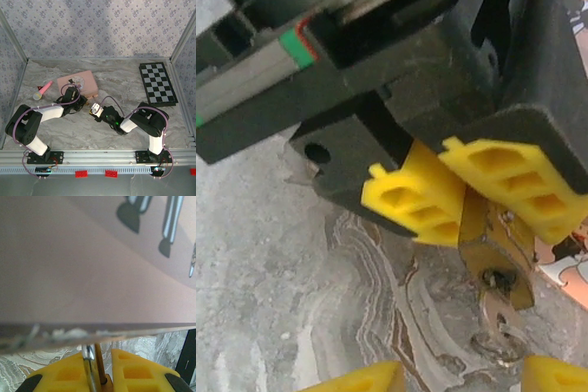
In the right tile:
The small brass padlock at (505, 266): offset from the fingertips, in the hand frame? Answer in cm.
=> right: 0.9, then up: 1.3, then forward: 2.2
